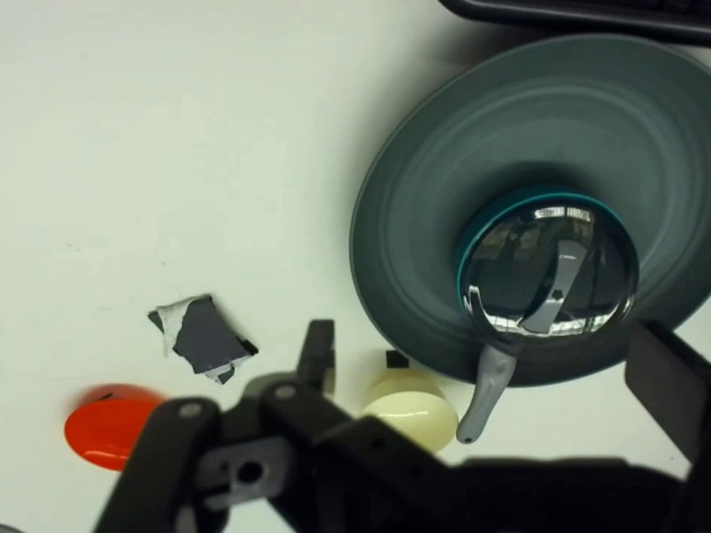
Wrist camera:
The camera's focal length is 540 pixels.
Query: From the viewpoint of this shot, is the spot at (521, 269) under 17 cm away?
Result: no
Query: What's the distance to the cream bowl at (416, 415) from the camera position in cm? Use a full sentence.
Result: Judging by eye, the cream bowl at (416, 415) is 42.3 cm from the camera.
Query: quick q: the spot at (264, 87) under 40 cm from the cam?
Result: yes
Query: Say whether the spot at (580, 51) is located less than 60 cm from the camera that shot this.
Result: yes
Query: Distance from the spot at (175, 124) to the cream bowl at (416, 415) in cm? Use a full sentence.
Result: The distance from the cream bowl at (416, 415) to the spot at (175, 124) is 27.1 cm.
